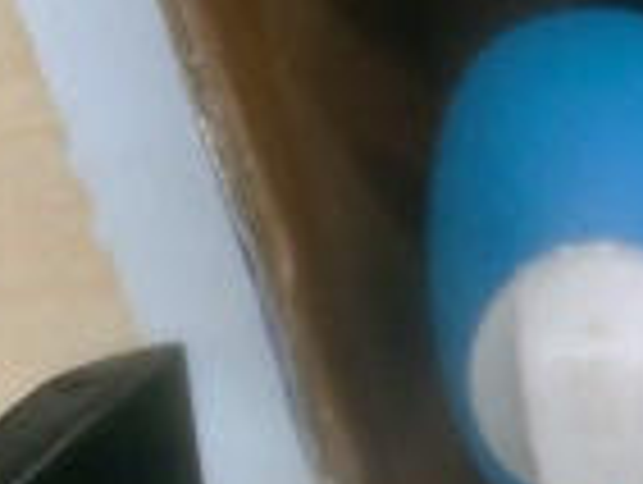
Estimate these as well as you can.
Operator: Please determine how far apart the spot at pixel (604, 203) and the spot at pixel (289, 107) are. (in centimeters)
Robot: 6.6 centimetres
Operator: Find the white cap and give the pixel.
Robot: (604, 381)
